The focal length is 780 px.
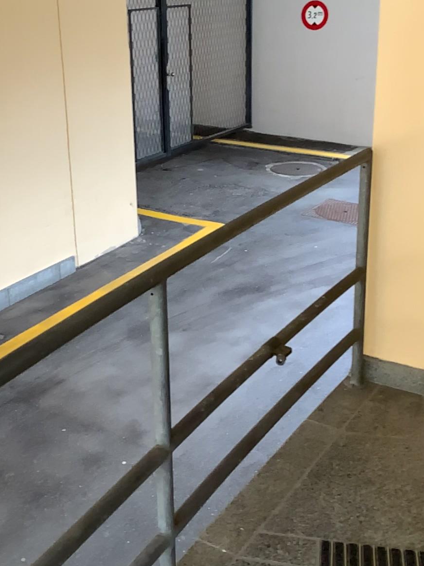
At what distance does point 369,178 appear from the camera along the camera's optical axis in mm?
2877

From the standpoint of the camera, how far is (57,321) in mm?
1493

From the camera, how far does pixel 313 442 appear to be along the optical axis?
2.78 metres

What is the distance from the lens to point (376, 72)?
273 cm

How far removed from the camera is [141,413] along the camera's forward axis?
4.63 m

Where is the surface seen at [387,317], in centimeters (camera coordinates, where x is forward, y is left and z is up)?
(307, -68, -13)

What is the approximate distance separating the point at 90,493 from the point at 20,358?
107 inches

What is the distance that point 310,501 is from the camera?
8.12 ft

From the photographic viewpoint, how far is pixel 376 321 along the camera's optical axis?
10.1 feet

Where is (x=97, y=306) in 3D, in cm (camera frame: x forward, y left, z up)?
(164, 24, -5)

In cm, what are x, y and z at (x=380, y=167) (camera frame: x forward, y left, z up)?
(285, -61, 42)

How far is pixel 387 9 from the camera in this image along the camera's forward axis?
8.69 ft

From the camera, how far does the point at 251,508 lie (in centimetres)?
246
